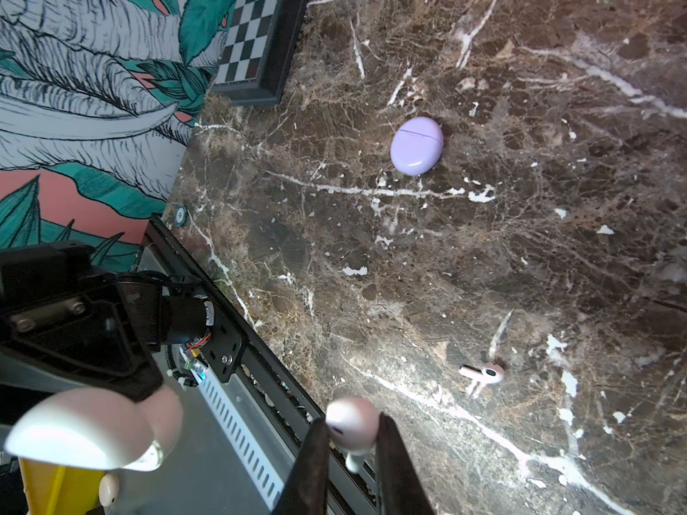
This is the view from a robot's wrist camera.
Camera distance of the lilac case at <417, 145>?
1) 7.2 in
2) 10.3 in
2
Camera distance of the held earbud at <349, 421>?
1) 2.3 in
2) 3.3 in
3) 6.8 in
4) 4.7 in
2
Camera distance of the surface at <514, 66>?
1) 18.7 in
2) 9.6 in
2
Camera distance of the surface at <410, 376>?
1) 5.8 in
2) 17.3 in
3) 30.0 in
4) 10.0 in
4
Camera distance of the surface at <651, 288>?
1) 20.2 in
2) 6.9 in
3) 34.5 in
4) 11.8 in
2
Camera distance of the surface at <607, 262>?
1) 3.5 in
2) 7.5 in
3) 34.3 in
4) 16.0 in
2
